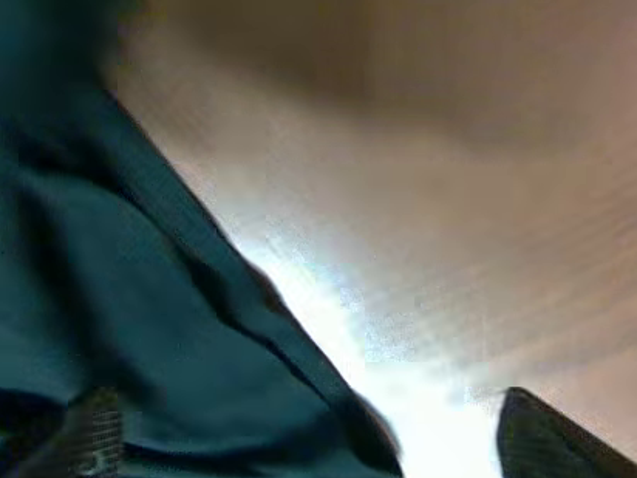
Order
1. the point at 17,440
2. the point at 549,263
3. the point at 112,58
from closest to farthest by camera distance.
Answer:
the point at 17,440, the point at 112,58, the point at 549,263

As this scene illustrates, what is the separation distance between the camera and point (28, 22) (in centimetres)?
14.5

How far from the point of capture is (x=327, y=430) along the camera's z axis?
18.4cm

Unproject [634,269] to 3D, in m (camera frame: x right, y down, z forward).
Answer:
(0.107, 0.010, 0.170)

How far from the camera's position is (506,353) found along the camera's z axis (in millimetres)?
178

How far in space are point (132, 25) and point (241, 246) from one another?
7.4 cm

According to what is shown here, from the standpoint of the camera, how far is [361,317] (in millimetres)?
173

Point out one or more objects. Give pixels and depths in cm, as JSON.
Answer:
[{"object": "shirt", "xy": [207, 370], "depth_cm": 17.6}]

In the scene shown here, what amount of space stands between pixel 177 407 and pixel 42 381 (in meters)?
0.049

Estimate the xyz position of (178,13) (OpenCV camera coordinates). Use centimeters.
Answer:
(-4.1, -6.6, 14.5)

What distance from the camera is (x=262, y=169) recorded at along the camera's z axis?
15.8 centimetres

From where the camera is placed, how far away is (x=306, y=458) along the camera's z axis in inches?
7.36

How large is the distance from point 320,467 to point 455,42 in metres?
0.155

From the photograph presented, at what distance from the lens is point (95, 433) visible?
83 millimetres

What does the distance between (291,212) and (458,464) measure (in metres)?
0.116

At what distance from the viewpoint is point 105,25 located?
0.477ft

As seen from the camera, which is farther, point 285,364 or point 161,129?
point 285,364

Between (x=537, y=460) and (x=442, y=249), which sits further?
(x=442, y=249)
